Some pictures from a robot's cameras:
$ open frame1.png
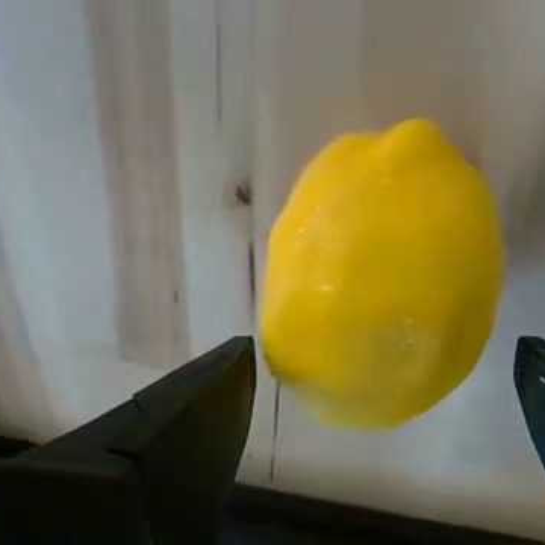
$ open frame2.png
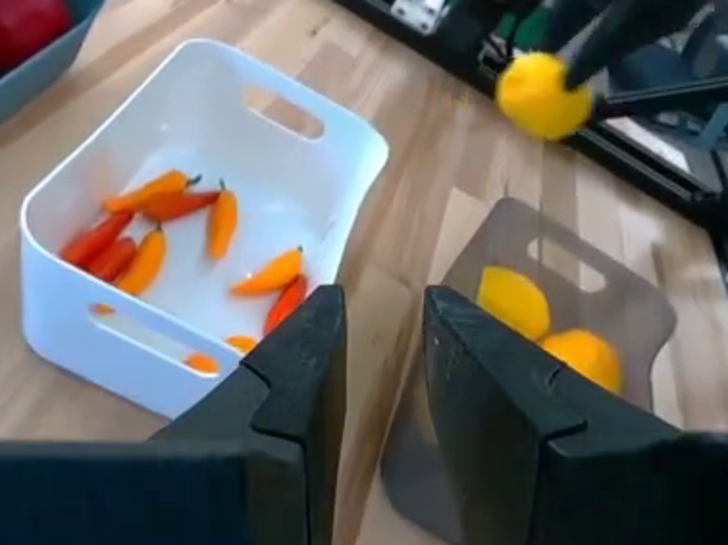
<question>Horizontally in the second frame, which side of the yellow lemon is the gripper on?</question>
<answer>Left</answer>
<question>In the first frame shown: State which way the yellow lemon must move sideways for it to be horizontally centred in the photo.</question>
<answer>Left</answer>
